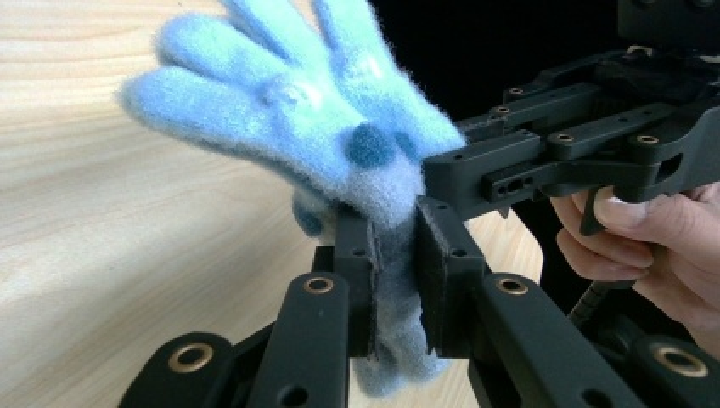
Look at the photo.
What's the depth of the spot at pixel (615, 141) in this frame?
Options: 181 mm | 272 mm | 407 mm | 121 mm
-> 121 mm
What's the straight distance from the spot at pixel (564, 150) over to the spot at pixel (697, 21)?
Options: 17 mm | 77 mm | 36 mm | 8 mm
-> 77 mm
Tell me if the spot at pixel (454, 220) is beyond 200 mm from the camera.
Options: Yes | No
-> No
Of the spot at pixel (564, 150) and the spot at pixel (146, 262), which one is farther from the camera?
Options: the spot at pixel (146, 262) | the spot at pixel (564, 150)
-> the spot at pixel (146, 262)
